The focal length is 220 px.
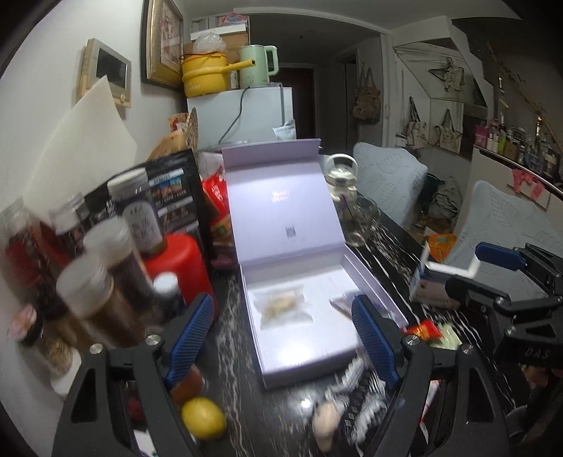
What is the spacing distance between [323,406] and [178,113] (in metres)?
1.235

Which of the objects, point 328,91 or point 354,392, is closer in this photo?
point 354,392

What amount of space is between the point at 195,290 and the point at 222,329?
9.5 centimetres

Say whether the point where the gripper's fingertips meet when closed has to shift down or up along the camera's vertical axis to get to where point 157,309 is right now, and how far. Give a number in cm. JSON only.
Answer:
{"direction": "down", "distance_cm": 5.7}

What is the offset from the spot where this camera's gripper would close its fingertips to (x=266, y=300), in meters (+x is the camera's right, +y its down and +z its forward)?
(-0.026, 0.083, 0.259)

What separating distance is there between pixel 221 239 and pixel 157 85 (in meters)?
0.733

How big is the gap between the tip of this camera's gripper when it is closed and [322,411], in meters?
0.167

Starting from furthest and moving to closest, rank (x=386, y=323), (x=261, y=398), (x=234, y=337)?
(x=234, y=337)
(x=261, y=398)
(x=386, y=323)

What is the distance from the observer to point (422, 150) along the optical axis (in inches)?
71.12

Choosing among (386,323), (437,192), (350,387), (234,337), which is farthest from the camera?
(437,192)

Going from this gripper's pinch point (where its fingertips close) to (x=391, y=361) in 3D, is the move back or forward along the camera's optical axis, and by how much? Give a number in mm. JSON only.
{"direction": "back", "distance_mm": 67}

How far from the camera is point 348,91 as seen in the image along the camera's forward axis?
2470 mm

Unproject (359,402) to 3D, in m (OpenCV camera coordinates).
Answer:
(0.094, 0.197, 0.189)

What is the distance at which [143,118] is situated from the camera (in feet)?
1.748

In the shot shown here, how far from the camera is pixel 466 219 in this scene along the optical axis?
1.303m

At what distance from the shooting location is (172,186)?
33.4 centimetres

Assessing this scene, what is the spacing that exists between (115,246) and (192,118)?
0.586 meters

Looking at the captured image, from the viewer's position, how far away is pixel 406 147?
1.719 meters

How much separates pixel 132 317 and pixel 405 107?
92.70 inches

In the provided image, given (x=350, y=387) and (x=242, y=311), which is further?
(x=242, y=311)

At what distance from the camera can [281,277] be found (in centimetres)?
43.8

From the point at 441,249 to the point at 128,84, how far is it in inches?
72.63

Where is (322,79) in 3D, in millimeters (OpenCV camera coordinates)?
(719, -2689, 2918)

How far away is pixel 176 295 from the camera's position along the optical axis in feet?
0.793

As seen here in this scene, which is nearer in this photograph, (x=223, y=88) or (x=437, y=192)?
(x=223, y=88)

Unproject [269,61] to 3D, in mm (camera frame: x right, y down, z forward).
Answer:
(-53, -872, 808)

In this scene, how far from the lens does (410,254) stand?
0.485m
